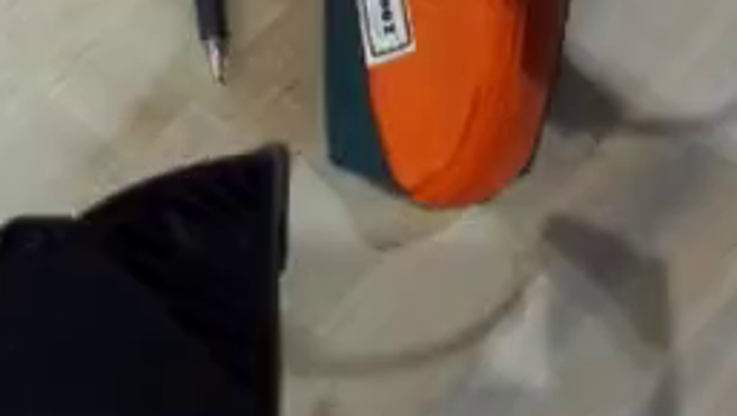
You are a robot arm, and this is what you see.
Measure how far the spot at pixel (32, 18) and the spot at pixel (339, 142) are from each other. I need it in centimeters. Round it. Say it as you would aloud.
Thirteen centimetres.
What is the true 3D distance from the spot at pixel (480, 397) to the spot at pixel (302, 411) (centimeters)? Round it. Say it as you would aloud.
Six centimetres.
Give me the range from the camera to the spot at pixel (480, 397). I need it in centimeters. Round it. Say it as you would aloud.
Thirty-eight centimetres.
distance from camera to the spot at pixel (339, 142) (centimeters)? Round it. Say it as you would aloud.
Thirty-seven centimetres.
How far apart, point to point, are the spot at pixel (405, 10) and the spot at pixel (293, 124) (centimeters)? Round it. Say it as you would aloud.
Seven centimetres.
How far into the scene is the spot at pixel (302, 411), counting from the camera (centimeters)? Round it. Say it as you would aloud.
Thirty-seven centimetres.
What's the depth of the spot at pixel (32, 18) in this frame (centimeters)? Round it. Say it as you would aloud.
Thirty-eight centimetres.
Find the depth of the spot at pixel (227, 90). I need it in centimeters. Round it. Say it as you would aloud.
Thirty-nine centimetres.
